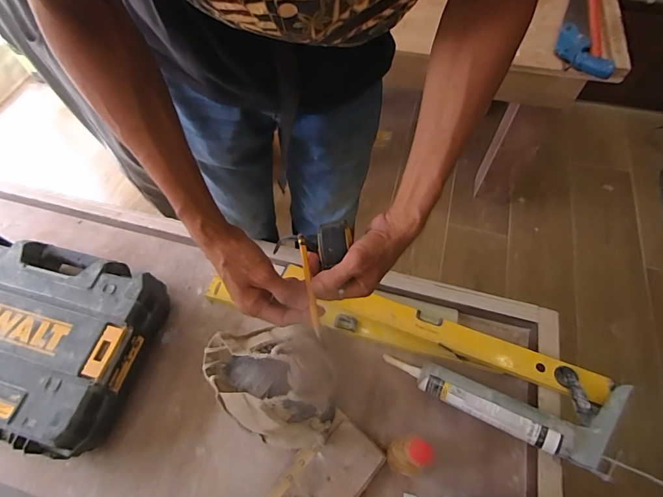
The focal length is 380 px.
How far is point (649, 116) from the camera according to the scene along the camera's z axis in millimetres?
1459

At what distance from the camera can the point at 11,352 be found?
62.7cm

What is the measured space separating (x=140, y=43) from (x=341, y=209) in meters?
0.428

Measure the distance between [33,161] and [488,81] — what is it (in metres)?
1.941

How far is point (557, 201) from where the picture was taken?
1.368 meters

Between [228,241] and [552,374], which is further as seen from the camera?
[552,374]

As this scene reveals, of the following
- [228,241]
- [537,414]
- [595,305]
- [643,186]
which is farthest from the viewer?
[643,186]

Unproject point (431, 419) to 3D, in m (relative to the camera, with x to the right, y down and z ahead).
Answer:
(0.180, 0.311, 0.695)

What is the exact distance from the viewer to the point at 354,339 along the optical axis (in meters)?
0.761

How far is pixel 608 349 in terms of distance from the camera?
1128 millimetres

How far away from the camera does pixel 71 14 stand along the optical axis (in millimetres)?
289

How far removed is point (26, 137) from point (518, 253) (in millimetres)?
2068

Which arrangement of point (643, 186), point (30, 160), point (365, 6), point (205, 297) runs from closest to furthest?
point (365, 6) → point (205, 297) → point (643, 186) → point (30, 160)

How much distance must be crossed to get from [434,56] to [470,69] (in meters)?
0.042

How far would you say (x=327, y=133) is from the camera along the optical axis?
1.701 ft

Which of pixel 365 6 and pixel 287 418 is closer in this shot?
pixel 365 6

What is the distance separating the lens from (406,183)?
1.336ft

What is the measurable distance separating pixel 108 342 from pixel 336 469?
17.38 inches

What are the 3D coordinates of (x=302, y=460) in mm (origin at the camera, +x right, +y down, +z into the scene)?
(-50, 363, 646)

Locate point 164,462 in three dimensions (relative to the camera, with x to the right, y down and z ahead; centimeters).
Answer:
(-28.5, 36.5, 63.3)

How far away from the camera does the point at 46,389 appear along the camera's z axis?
0.593 m

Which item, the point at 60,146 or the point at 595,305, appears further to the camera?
the point at 60,146

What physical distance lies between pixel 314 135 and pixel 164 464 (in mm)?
596
